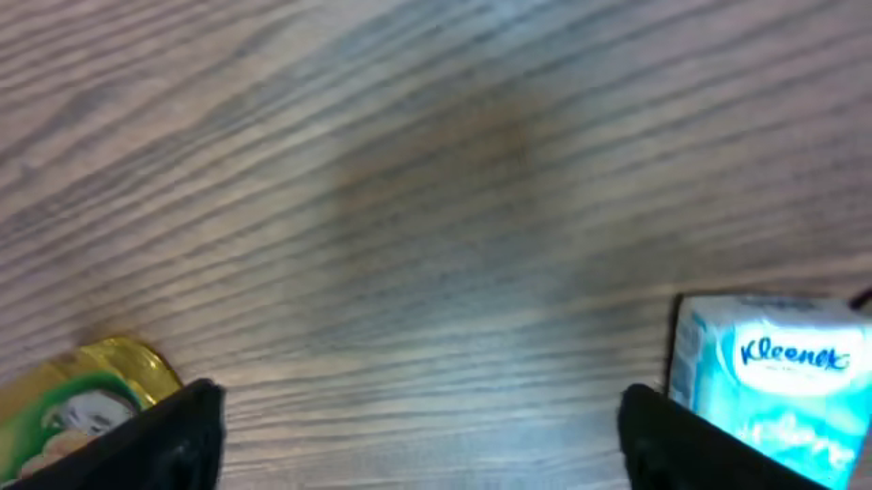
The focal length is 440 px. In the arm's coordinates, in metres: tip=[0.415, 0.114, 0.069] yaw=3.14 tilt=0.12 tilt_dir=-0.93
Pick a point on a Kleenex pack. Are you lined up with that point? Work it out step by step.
Kleenex pack: at (777, 370)
Going straight down, the gripper lands at: (446, 272)
Gap right in the image ≈ 0.105 m
Gap up in the image ≈ -0.019 m
Image right, in the arm's axes = (cos(yaw), sin(yaw)) = (cos(3.14), sin(3.14)) = (-1.000, 0.002)
Image up, in the arm's axes = (-sin(yaw), cos(yaw)) = (-0.002, -1.000)
Move = gap right × image right + gap up × image up = 0.105 × (-1.000, 0.002) + (-0.019) × (-0.002, -1.000) = (-0.105, 0.019) m
Target = tip + move = (0.415, 0.114) + (-0.105, 0.019) = (0.310, 0.133) m
Length of the move = √((-0.105)² + 0.019²) = 0.107 m
Lined up (within 0.02 m)? 0.107 ≥ 0.02, so no
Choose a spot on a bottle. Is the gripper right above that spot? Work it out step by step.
Bottle: at (78, 399)
Going straight down, the gripper lands at: (446, 272)
Gap right in the image ≈ -0.129 m
Gap up in the image ≈ -0.041 m
Image right, in the arm's axes = (cos(yaw), sin(yaw)) = (cos(3.14), sin(3.14)) = (-1.000, 0.002)
Image up, in the arm's axes = (-sin(yaw), cos(yaw)) = (-0.002, -1.000)
Move = gap right × image right + gap up × image up = -0.129 × (-1.000, 0.002) + (-0.041) × (-0.002, -1.000) = (0.129, 0.041) m
Target = tip + move = (0.415, 0.114) + (0.129, 0.041) = (0.544, 0.155) m
Length of the move = √(0.129² + 0.041²) = 0.135 m
Lined up (within 0.02 m)? 0.135 ≥ 0.02, so no
